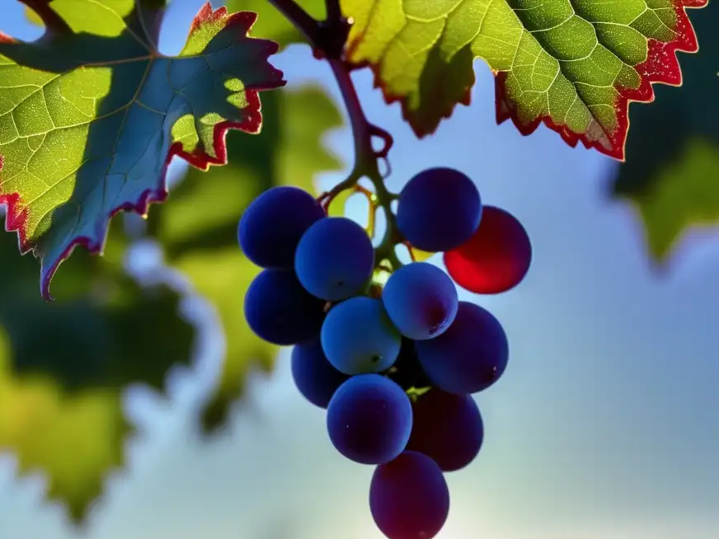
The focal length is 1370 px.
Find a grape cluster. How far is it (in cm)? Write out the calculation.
Location: (391, 332)
Endpoints: (358, 223), (434, 535)
Apparent size = √((434 - 358)² + (535 - 223)²) = 321 px
Actual size ≈ 6.0 cm
Distance from the camera = focal length × actual size / apparent size = 1370 × 6.0 / 321 = 25.6 cm
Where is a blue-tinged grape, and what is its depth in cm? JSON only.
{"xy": [409, 499], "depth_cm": 25.2}
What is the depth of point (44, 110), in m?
0.257
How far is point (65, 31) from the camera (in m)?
0.264
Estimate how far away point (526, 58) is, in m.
0.264
